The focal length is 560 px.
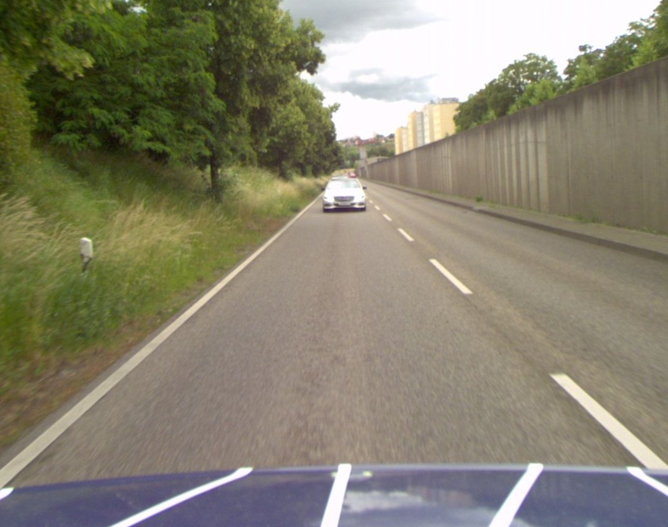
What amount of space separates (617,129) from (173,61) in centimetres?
1042

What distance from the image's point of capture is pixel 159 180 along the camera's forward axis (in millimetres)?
17106

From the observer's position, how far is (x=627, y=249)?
10.2m

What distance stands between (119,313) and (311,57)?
14.4 meters

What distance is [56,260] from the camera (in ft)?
26.8

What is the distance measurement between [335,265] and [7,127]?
5.84 m

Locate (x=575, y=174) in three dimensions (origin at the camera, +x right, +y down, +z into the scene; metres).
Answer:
(6.24, -2.31, 14.28)

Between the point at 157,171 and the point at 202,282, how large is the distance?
1009cm

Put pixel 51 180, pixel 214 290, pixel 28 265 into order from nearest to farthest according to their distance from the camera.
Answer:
pixel 28 265 → pixel 214 290 → pixel 51 180

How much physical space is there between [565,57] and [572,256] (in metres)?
75.7

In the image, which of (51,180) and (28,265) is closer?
(28,265)

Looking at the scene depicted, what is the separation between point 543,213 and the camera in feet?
55.6

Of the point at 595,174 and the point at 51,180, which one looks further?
the point at 595,174

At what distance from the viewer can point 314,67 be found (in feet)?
64.5

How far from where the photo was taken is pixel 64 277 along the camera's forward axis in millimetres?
6996

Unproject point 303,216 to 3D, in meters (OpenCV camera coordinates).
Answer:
(-1.23, -2.01, 23.19)

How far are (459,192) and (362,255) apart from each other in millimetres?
19062

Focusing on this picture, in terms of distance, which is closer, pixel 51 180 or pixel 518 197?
pixel 51 180

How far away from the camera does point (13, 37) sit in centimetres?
547

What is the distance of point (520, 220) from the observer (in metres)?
16.3

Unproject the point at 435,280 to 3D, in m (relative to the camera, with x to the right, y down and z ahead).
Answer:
(1.58, 0.23, 8.85)

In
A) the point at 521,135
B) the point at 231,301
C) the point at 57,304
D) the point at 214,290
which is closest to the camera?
the point at 57,304

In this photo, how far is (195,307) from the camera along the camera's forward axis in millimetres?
7841
